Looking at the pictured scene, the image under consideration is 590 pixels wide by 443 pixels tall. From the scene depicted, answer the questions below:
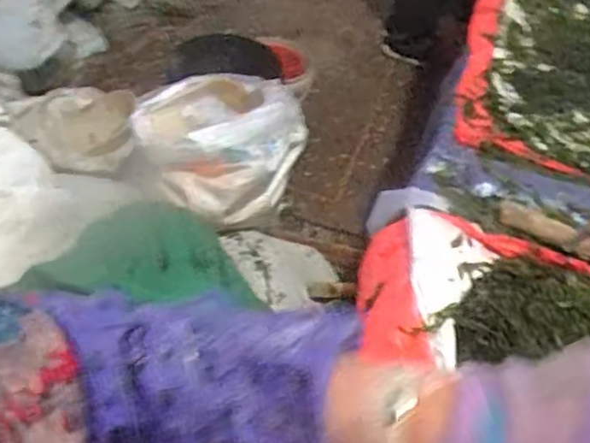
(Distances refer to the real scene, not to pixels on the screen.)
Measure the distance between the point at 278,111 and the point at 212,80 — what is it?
0.189 m

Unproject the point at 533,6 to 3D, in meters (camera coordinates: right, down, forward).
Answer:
(0.463, -0.417, 1.276)

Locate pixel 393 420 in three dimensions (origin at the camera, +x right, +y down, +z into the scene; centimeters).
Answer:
(4.7, 9.5, 31.3)

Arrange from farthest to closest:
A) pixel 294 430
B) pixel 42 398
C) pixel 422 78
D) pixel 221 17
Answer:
pixel 221 17 > pixel 422 78 > pixel 294 430 > pixel 42 398

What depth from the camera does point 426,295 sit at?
0.746 m

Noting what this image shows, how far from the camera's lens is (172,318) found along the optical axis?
358 millimetres

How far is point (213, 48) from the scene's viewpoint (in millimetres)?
1822

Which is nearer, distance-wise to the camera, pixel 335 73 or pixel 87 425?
pixel 87 425

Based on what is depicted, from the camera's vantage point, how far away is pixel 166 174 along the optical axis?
1.239 m

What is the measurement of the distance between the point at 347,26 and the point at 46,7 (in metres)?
1.299

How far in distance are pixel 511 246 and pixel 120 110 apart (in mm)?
1099

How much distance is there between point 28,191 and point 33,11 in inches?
35.18

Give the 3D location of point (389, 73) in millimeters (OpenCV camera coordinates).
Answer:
(329, -515, 2270)

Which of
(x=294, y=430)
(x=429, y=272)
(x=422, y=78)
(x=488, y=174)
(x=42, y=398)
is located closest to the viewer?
(x=42, y=398)

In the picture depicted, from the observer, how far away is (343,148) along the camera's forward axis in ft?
6.865

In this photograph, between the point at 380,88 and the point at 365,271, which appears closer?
the point at 365,271

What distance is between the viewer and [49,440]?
0.932 feet

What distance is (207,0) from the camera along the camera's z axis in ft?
7.826

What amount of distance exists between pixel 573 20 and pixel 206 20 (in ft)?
4.829

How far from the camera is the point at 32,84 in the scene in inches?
72.12

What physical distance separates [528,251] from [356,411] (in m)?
0.585

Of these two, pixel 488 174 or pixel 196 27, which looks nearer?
pixel 488 174

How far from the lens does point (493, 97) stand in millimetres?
1046
